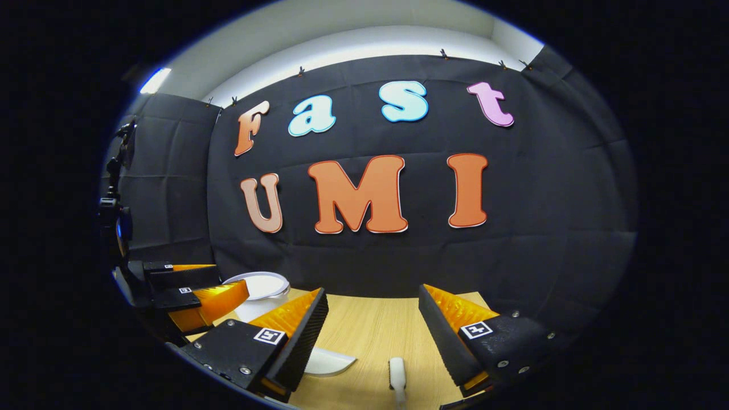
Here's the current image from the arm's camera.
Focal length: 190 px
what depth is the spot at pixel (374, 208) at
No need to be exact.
0.63 meters.
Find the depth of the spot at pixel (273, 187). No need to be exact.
0.70 meters.
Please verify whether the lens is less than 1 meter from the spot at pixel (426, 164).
Yes.
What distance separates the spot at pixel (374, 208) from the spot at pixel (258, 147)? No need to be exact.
0.61 meters.
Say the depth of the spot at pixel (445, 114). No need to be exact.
0.53 meters.
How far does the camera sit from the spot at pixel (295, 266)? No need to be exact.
0.75 meters.
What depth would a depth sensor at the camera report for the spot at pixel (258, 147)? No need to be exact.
0.68 meters.
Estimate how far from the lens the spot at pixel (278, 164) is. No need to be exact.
0.70 meters.
